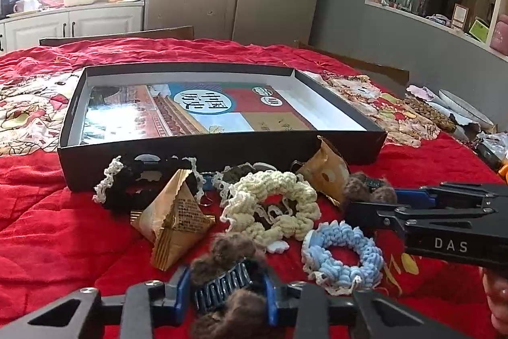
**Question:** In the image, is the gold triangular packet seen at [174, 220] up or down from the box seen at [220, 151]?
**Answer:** Down

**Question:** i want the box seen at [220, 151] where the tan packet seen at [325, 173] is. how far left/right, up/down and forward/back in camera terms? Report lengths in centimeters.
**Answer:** 8.9 cm to the right, 1.7 cm down, 0.6 cm forward

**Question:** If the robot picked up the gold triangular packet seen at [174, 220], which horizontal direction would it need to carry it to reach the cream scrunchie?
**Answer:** Right

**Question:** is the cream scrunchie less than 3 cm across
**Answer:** No

